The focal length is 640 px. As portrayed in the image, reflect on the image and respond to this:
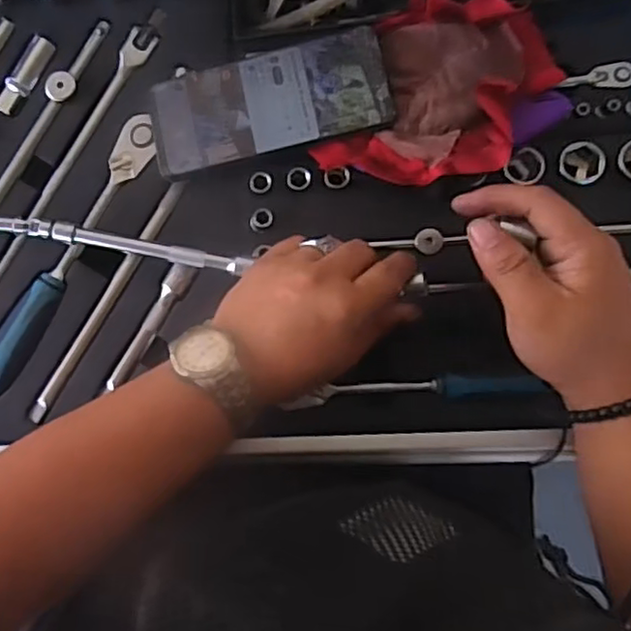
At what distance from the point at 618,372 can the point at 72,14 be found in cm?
43.1

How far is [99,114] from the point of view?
0.454 meters

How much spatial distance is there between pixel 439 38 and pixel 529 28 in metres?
0.058

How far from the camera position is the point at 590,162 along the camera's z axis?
19.21 inches

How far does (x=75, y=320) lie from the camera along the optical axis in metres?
0.443

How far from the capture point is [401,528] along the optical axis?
0.928 feet

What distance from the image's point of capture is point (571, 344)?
1.263ft

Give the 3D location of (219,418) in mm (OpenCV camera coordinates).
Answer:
(-61, 61, 378)

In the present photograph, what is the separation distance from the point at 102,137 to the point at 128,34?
0.270ft

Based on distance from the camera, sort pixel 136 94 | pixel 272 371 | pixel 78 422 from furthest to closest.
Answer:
pixel 136 94 > pixel 272 371 > pixel 78 422

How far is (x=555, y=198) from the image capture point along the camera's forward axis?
1.306 ft

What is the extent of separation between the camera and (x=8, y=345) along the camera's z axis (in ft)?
1.417

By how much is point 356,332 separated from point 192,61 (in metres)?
0.238

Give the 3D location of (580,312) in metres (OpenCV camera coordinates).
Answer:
(0.129, -0.002, 0.380)

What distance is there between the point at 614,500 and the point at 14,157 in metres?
0.447

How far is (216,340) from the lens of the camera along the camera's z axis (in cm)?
38.8

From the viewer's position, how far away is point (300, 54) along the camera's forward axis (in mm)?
455

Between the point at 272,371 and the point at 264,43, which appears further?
the point at 264,43

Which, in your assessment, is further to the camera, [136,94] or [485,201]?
[136,94]

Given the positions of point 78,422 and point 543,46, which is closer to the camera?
point 78,422

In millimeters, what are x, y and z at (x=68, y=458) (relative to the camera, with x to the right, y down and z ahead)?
(-140, 80, 334)

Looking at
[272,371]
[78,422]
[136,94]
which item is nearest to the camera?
[78,422]

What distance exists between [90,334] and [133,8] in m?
0.251
